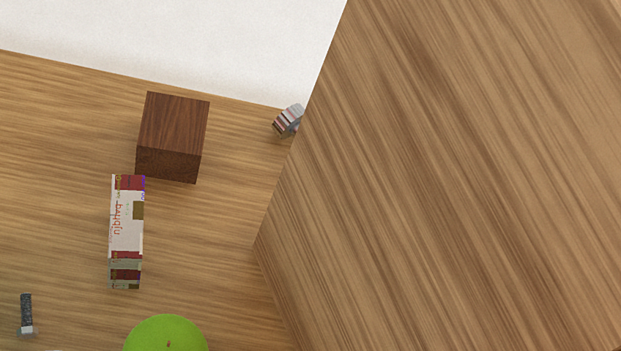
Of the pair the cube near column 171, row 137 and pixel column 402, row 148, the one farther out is the cube near column 171, row 137.
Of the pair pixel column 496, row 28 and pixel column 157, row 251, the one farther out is pixel column 157, row 251.
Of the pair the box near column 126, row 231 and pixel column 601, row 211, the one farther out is the box near column 126, row 231.
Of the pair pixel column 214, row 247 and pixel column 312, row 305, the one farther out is pixel column 214, row 247.
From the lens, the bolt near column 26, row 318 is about 0.77m away.
